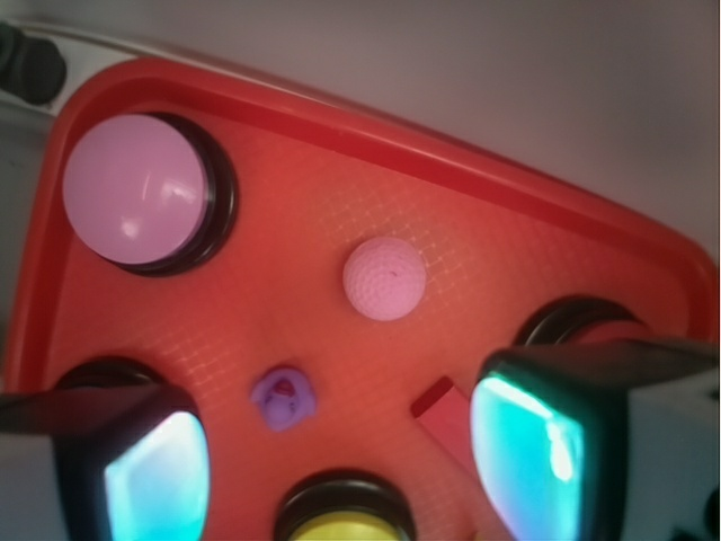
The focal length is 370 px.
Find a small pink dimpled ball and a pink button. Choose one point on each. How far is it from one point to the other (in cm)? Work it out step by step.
Small pink dimpled ball: pixel (384, 273), depth ~ 17.6 cm
Pink button: pixel (136, 180), depth ~ 16.9 cm
Difference in the image plane ~ 12.3 cm
Depth difference = 17.6 - 16.9 = 0.7 cm
Straight-line distance = sqrt(difference in the image plane**2 + depth difference**2) = sqrt(12.3**2 + 0.7**2) = 12.3 cm
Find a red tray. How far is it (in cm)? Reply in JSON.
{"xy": [509, 239], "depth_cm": 21.1}
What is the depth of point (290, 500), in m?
0.207
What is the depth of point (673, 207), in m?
0.213
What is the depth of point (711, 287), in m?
0.205
